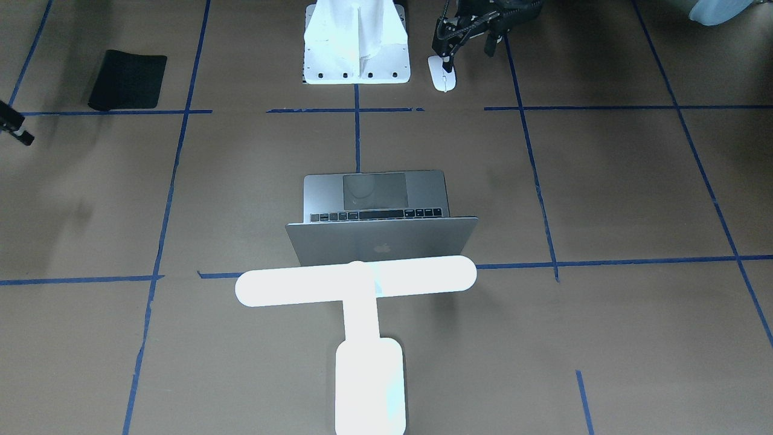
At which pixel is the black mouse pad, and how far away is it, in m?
(124, 80), 1.002 m
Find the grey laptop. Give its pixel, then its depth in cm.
(365, 216), 87.7 cm
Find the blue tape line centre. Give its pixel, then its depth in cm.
(357, 136), 96.5 cm
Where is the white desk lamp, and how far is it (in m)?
(370, 388), 0.427 m
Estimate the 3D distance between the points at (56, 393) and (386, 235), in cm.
63.7
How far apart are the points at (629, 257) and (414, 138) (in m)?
0.530
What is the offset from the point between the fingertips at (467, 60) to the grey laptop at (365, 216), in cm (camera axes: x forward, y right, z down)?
11.0, -19.2, 28.5
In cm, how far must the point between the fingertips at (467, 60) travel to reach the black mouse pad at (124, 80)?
81.4
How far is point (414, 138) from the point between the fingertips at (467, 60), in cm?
24.4
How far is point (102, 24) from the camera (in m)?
1.075
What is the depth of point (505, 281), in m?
0.840
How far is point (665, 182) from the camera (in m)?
0.958
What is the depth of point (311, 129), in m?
0.973
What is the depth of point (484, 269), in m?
0.841
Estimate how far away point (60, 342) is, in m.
0.755
